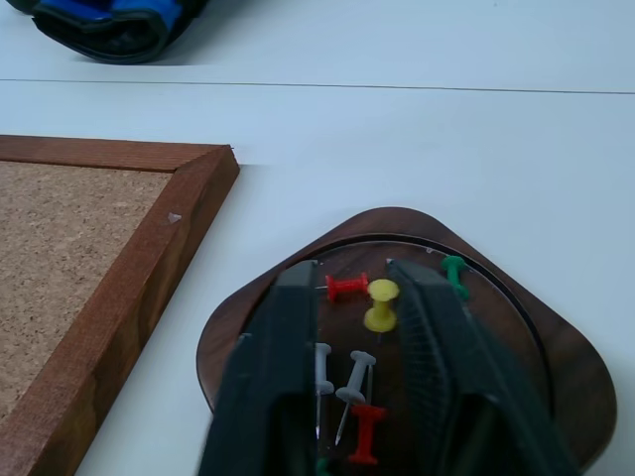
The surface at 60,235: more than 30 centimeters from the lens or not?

no

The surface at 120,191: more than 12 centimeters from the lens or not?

yes

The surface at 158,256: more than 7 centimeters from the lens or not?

yes

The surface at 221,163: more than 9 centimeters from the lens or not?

yes

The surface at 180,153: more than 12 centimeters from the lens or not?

yes

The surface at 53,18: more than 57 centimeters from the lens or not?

no

